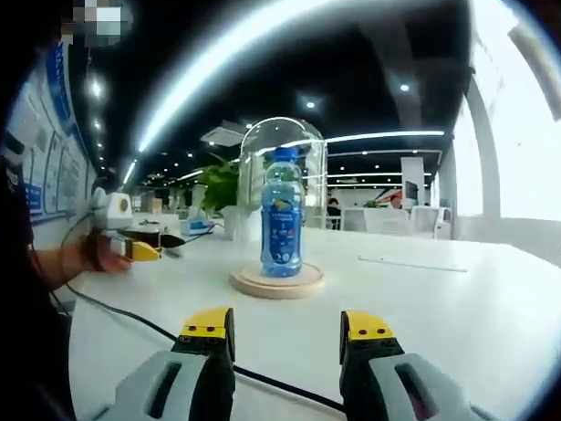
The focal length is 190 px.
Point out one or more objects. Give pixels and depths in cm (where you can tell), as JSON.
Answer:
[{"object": "blue Mizone bottle", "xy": [284, 215], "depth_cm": 28.6}, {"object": "white table", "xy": [428, 304], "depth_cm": 18.4}, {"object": "black cable", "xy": [171, 335]}, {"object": "clear glass dome cover", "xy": [312, 145]}]

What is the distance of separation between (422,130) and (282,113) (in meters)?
2.905

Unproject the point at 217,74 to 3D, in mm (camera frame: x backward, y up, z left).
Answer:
(-2255, 2033, 956)

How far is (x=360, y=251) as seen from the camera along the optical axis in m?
0.565

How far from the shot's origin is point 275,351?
134 millimetres

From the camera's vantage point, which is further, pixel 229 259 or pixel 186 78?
pixel 186 78

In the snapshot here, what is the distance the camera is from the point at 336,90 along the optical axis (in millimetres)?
2546

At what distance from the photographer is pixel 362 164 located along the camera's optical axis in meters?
4.840

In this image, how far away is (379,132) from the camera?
3.411 m

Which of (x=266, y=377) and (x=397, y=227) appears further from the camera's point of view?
(x=397, y=227)

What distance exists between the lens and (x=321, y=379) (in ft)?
0.319

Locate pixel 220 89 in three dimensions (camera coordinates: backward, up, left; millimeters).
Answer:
(-2600, 1983, 995)

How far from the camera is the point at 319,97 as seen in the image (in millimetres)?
2766

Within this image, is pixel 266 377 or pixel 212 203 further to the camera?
pixel 212 203

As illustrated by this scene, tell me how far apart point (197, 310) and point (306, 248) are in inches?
17.97

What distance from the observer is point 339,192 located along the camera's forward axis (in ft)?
16.219

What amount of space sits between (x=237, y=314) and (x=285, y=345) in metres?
0.076

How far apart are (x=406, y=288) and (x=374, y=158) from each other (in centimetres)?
530.0
